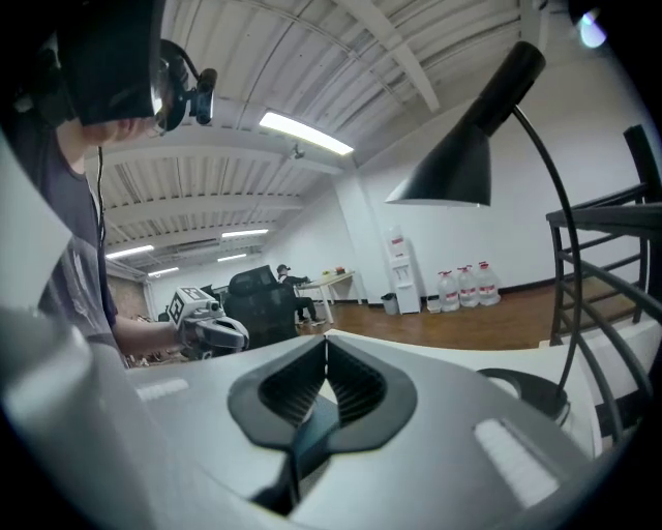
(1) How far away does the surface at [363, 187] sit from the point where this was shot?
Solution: 271.6 cm.
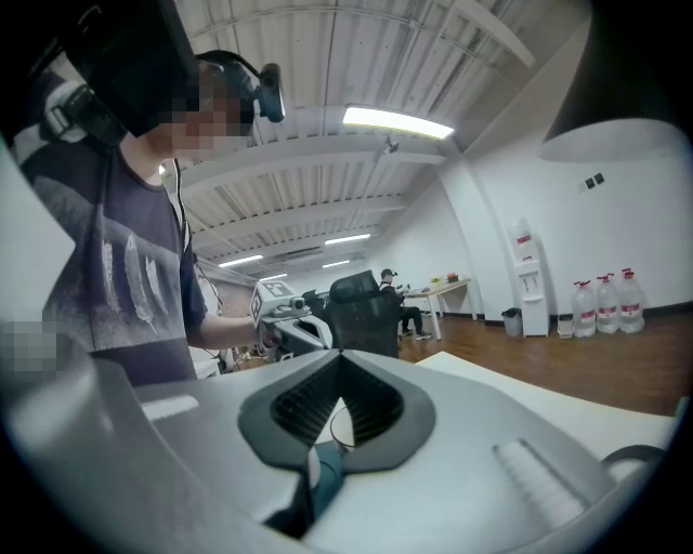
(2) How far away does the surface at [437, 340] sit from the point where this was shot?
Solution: 224.5 cm.
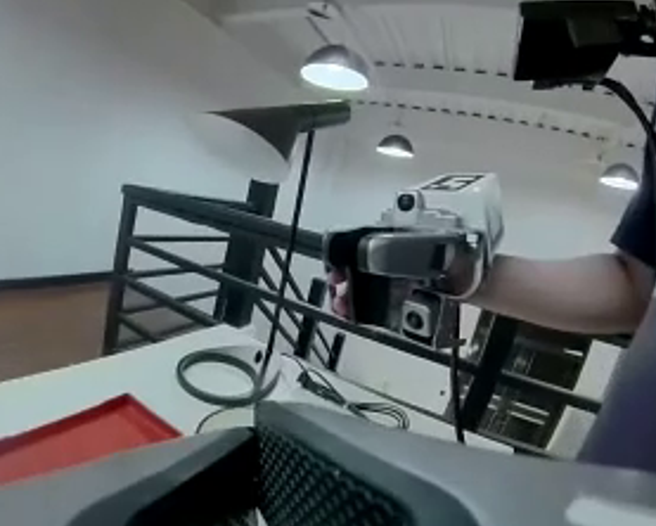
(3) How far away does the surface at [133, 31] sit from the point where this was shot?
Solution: 222.5 cm.
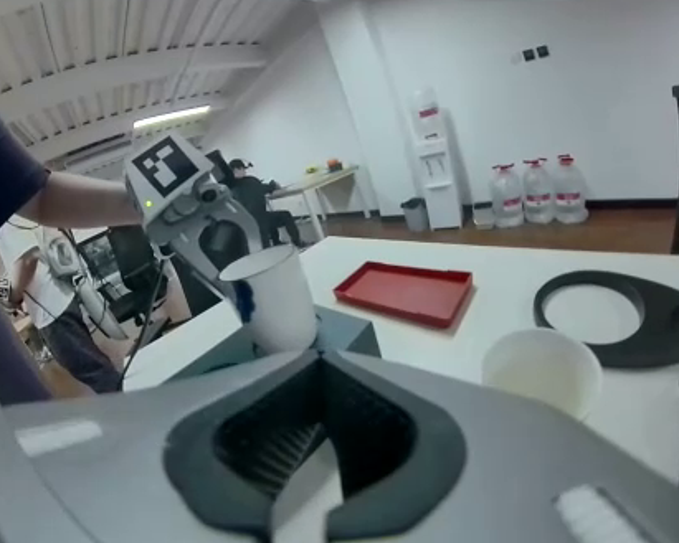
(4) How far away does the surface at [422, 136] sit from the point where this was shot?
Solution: 200.6 cm.
